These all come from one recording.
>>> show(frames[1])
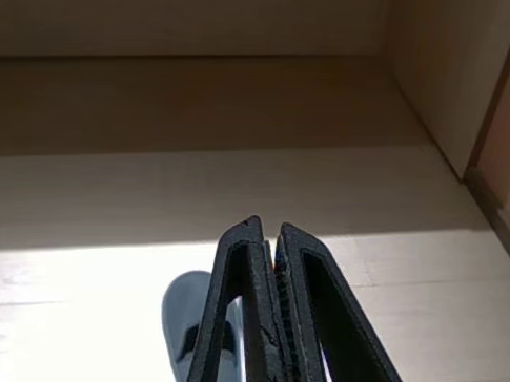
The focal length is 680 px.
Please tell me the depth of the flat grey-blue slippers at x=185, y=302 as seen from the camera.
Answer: 95 cm.
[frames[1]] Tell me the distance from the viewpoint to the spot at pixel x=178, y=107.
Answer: 144 cm.
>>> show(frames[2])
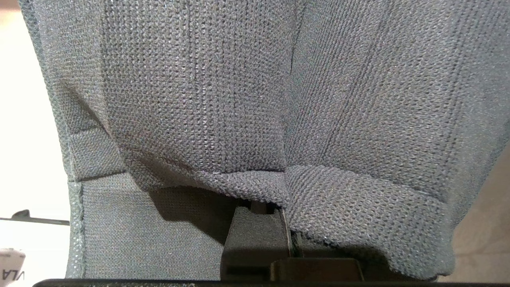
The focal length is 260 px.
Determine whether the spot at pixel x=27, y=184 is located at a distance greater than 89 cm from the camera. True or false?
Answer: False.
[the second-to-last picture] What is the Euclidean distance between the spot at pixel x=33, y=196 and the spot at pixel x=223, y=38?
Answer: 65 cm.
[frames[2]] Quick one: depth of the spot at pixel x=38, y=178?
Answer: 63 cm.
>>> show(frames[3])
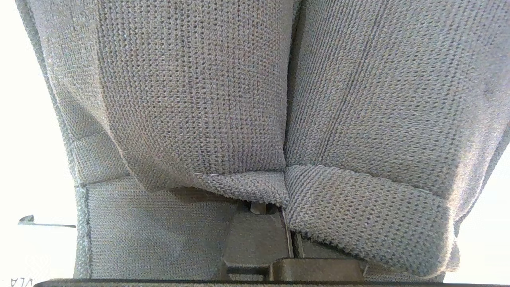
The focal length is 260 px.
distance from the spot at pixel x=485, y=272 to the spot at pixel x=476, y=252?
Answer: 4 cm.
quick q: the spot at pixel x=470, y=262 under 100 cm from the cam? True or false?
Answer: True.
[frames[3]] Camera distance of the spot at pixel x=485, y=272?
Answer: 62 cm.
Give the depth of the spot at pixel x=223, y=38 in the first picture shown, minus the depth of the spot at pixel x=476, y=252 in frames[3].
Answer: 98 cm.
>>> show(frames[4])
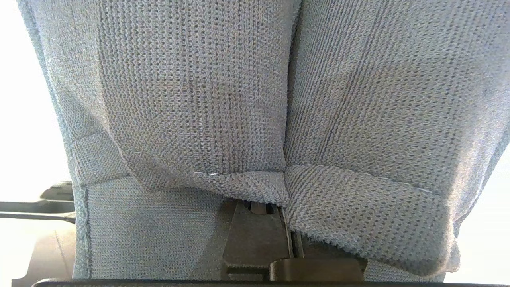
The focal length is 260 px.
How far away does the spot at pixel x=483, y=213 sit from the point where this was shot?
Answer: 57 cm.
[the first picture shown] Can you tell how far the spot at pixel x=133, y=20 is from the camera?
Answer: 155 cm.
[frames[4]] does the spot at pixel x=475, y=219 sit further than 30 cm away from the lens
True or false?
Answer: True.
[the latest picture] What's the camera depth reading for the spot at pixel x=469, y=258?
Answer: 58 cm.
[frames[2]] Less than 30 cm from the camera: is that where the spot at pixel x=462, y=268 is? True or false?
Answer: False.
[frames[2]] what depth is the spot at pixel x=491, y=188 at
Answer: 72 cm.
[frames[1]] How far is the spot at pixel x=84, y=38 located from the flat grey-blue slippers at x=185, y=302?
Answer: 84 cm.
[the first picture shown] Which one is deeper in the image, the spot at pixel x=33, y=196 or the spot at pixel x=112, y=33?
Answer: The spot at pixel x=112, y=33.
